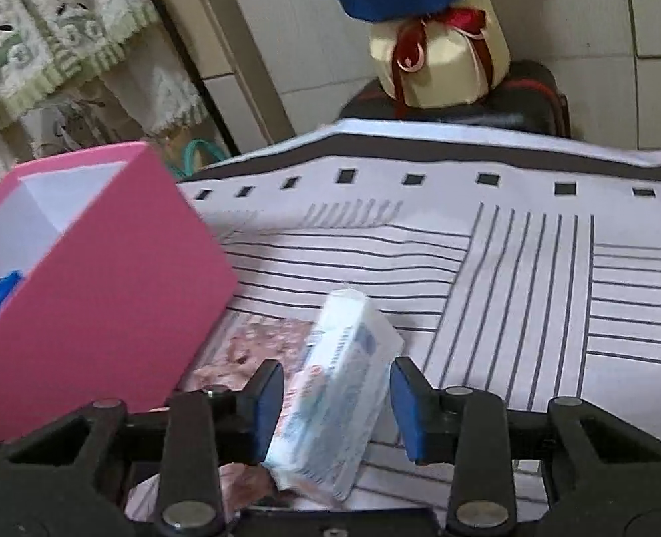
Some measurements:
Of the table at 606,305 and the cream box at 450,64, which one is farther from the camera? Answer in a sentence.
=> Between the cream box at 450,64 and the table at 606,305, the more distant from the lens is the cream box.
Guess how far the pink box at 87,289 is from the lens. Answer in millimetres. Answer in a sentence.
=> The pink box at 87,289 has a depth from the camera of 212 mm.
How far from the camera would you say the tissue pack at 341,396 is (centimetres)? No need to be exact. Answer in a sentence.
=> The tissue pack at 341,396 sits 18 cm from the camera.
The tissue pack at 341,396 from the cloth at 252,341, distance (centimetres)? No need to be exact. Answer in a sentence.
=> Going straight from the tissue pack at 341,396 to the cloth at 252,341 covers 6 cm.
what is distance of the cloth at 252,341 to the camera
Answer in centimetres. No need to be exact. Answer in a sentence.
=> The cloth at 252,341 is at a depth of 22 cm.
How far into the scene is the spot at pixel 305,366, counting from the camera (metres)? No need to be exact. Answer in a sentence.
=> The spot at pixel 305,366 has a depth from the camera of 0.19 m.
